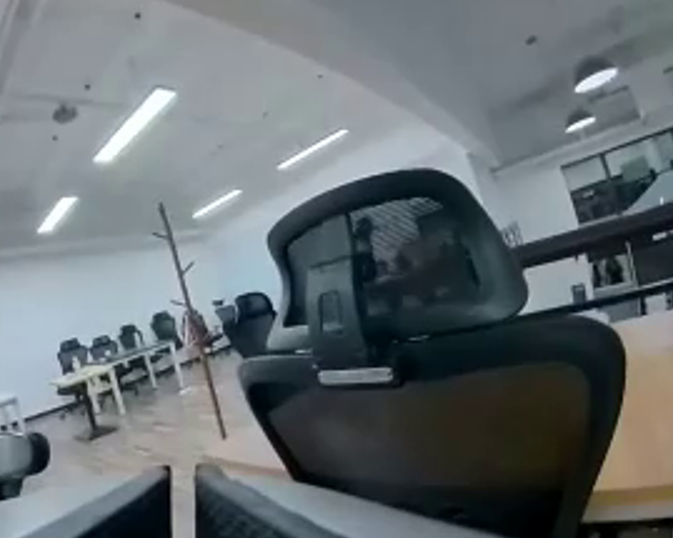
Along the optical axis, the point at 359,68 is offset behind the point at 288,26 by 64.4 cm.
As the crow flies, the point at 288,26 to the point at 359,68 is 72.7 cm.
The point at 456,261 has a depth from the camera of 43.3 cm.
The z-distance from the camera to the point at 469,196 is 44.1 cm.
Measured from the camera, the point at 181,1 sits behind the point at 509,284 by 67.1 cm.
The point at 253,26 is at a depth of 140.9 cm.
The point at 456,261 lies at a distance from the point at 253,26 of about 145.2 cm.
